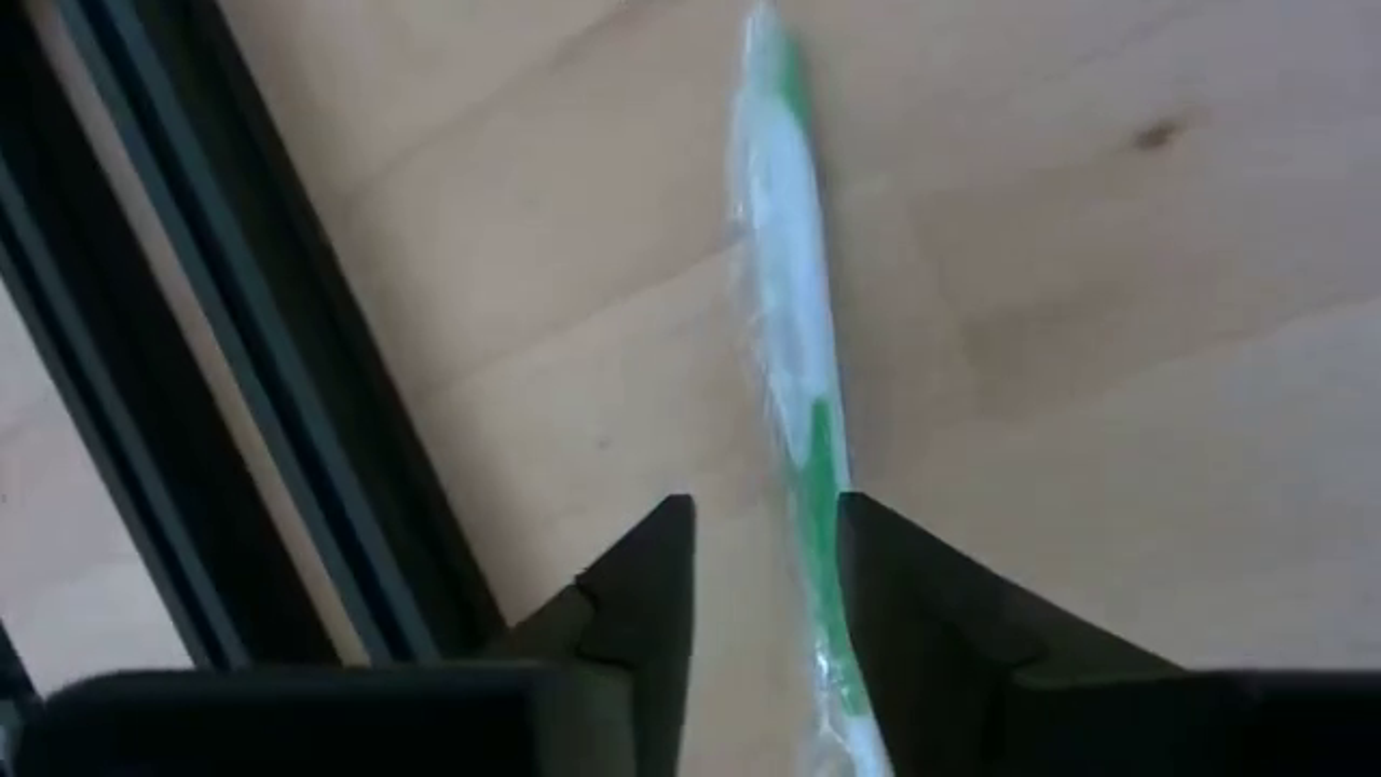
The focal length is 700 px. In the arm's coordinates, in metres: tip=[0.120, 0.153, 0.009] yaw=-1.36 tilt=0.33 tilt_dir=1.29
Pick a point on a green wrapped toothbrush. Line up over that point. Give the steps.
Green wrapped toothbrush: pixel (788, 367)
Going straight down, the gripper lands at: (784, 476)
Offset right in the picture ≈ 0.000 m
Offset up in the picture ≈ 0.020 m
Picture right, in the arm's axes = (cos(yaw), sin(yaw)) = (cos(-1.36), sin(-1.36)) = (0.209, -0.978)
Picture up, in the arm's axes = (-sin(yaw), cos(yaw)) = (0.978, 0.209)
Move = offset right × picture right + offset up × picture up = 0.000 × (0.209, -0.978) + 0.020 × (0.978, 0.209) = (0.020, 0.004) m
Target = tip + move = (0.120, 0.153) + (0.020, 0.004) = (0.140, 0.157) m
Length of the move = √(0.020² + 0.004²) = 0.02040 m
Lined up before moving (within 0.02 m)? 0.02040 ≥ 0.02, so no
